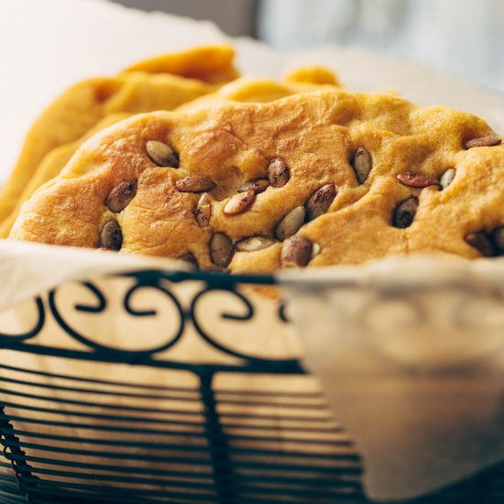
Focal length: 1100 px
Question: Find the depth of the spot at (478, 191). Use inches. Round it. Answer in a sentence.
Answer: The spot at (478, 191) has a depth from the camera of 12 inches.

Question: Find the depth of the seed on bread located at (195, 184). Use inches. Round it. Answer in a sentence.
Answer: The seed on bread located at (195, 184) has a depth from the camera of 13 inches.

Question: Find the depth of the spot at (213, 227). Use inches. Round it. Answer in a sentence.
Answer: The spot at (213, 227) has a depth from the camera of 12 inches.

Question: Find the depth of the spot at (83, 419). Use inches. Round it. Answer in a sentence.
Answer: The spot at (83, 419) has a depth from the camera of 12 inches.

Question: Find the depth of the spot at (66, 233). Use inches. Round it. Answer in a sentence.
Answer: The spot at (66, 233) has a depth from the camera of 13 inches.

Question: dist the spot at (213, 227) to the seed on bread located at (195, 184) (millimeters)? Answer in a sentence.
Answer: The straight-line distance between the spot at (213, 227) and the seed on bread located at (195, 184) is 15 millimeters.

